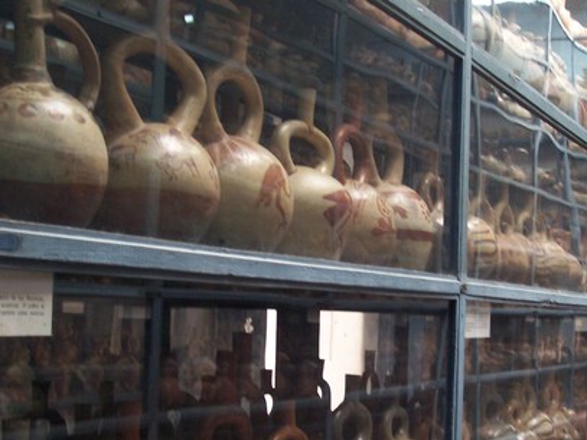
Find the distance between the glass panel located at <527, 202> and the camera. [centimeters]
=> About 268.6 cm.
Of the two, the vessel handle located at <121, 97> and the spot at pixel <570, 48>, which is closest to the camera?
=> Looks like the vessel handle located at <121, 97>.
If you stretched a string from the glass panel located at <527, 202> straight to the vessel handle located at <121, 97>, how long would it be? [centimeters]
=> About 119.3 cm.
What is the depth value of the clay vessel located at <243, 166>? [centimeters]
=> 172.2 cm.
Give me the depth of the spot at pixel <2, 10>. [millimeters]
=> Its depth is about 1511 mm.
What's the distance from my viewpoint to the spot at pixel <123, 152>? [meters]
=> Roughly 1.587 m.
